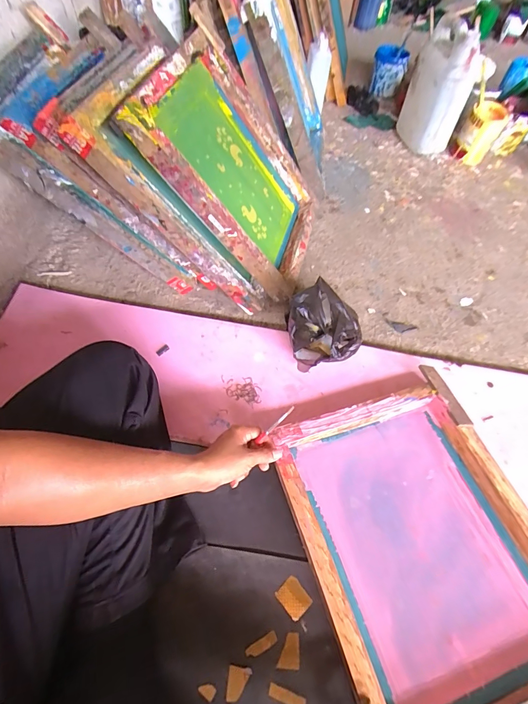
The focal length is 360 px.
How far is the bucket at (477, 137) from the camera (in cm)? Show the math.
Edge pixels: (498, 103), (460, 161)
Actual size ≈ 21.1 cm
Apparent size = √((498 − 460)² + (161 − 103)²) = 69 px
Depth = focal length × actual size ÷ apparent size = 360 × 21.1 ÷ 69 = 110.1 cm
